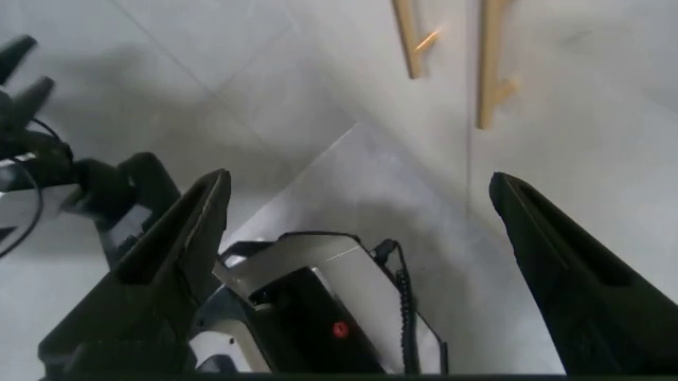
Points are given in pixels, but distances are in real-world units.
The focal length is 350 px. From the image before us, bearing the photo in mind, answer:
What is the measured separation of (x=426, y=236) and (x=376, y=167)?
0.747 feet

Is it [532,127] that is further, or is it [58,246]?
[58,246]

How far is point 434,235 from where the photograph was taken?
31.75 inches

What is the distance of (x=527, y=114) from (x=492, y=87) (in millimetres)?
29

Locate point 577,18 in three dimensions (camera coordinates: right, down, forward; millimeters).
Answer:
(102, -73, 147)

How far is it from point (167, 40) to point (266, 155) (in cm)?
35.7

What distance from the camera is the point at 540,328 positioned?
662mm

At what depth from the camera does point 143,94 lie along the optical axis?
590mm

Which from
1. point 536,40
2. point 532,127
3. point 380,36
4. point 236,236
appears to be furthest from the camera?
point 236,236

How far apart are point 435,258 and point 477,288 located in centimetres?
10.5

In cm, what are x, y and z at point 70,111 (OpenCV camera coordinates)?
(-42.5, -12.5, 54.9)

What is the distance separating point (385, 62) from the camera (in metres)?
0.383

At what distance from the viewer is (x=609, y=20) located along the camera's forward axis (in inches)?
5.37

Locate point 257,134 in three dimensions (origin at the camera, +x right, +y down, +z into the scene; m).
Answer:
(-0.183, -0.126, 0.795)

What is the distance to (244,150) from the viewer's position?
2.654 feet

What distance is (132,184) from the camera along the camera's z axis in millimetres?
550

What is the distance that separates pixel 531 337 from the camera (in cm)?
66.4

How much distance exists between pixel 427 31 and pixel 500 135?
0.334 feet

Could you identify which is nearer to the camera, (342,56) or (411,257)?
(342,56)

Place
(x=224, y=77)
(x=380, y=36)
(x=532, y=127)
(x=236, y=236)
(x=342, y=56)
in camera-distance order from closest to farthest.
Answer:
(x=532, y=127) < (x=380, y=36) < (x=342, y=56) < (x=224, y=77) < (x=236, y=236)

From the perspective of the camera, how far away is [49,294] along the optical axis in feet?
2.487

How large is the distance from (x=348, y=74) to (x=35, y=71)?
443 millimetres
